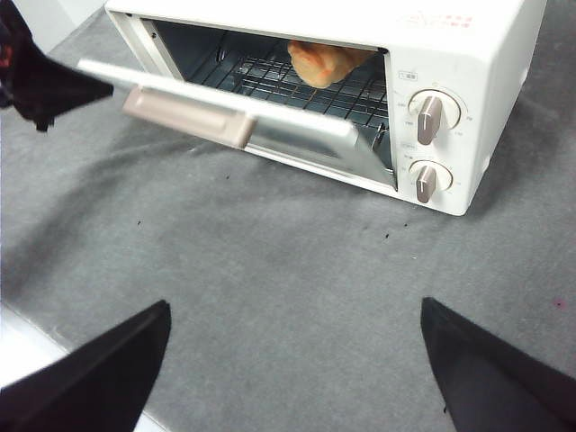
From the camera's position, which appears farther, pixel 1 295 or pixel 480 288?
pixel 1 295

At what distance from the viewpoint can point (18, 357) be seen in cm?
44.1

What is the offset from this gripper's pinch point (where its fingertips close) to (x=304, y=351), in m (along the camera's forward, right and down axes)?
(0.246, 0.008, 0.095)

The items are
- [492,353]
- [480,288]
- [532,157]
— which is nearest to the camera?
[492,353]

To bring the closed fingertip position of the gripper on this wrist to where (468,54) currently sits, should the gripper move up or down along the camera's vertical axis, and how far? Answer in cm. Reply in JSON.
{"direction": "up", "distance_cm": 12.5}

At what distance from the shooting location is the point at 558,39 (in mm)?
497

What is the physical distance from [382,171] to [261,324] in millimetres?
188

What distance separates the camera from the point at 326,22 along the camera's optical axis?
28.8 cm

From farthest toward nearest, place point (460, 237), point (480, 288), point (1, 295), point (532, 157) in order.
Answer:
point (1, 295) > point (532, 157) > point (460, 237) > point (480, 288)

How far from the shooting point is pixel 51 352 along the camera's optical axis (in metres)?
0.43

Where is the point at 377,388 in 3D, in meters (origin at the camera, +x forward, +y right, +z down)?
(0.339, 0.068, 0.144)

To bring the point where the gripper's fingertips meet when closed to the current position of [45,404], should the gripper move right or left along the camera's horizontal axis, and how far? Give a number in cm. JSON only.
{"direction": "left", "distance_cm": 4.4}

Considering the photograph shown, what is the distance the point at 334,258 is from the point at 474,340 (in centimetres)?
32.0

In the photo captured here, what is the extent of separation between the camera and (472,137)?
0.951 ft

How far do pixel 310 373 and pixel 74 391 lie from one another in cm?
30.5

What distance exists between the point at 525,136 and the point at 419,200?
0.17 m

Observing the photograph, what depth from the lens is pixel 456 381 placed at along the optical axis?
3.92 inches

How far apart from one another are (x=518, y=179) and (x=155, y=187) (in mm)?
425

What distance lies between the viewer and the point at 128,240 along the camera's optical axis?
1.618 feet

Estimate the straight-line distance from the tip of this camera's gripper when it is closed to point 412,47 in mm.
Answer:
203

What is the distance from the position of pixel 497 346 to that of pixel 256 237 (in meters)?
0.37

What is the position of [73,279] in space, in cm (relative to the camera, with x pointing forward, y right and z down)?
(48.1, -26.1, 7.6)

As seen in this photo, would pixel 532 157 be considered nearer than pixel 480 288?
No

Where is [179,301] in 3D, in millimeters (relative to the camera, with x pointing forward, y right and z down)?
(431, -123, 91)

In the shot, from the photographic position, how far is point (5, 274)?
0.51 m

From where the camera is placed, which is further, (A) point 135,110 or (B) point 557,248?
(A) point 135,110

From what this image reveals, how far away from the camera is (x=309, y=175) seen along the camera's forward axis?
48.0 centimetres
